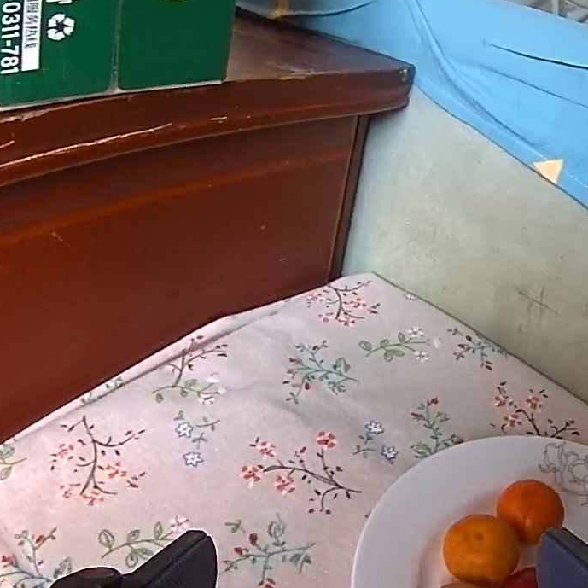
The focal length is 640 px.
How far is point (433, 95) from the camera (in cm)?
38.1
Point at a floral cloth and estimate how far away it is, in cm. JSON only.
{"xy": [265, 434], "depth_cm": 33.5}
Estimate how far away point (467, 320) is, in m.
0.433
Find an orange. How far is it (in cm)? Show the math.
Pixel: (479, 545)
Edge pixels: (443, 542), (518, 557)
Size in pixels = √((518 − 443)² + (557 − 542)²) = 76 px
Real size ≈ 3.4 cm
Depth = focal length × real size ÷ size in pixels = 640 × 3.4 ÷ 76 = 28.6 cm
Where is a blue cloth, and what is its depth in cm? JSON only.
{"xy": [550, 87], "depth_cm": 32.8}
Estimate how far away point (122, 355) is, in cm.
34.6
